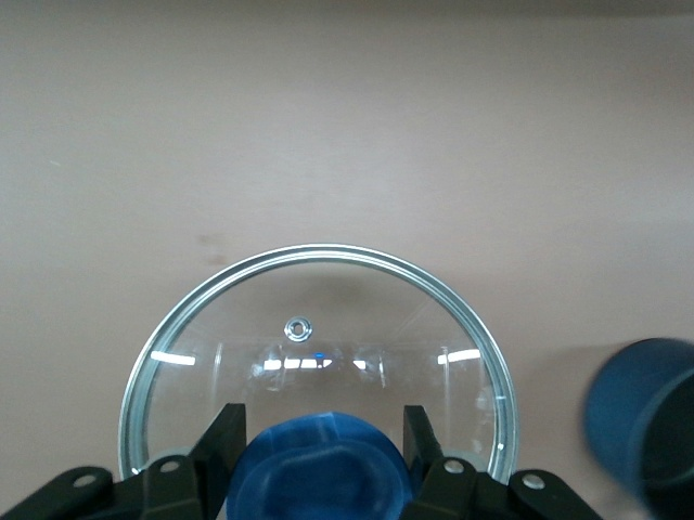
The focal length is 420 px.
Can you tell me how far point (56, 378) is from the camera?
1.294 feet

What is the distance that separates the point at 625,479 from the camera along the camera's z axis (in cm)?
36.5

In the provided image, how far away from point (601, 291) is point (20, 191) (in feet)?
1.821

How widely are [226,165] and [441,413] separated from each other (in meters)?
0.287

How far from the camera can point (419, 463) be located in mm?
119

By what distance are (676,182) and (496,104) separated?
19.2 cm

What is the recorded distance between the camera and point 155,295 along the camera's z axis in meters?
0.392

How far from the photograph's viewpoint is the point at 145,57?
0.374 m

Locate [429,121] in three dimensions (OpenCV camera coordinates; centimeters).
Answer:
(7.4, -13.3, 38.8)

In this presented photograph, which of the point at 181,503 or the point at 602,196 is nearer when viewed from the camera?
the point at 181,503

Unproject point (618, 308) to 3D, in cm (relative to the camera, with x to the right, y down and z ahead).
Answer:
(26.4, 4.3, 41.0)

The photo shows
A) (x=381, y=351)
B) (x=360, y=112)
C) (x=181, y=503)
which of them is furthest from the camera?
(x=360, y=112)

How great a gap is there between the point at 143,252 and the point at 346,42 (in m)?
0.268

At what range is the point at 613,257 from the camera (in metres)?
0.406

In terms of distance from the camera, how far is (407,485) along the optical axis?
0.134m

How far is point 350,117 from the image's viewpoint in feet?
1.264

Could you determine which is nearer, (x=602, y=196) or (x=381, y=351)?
(x=381, y=351)

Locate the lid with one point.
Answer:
(315,326)
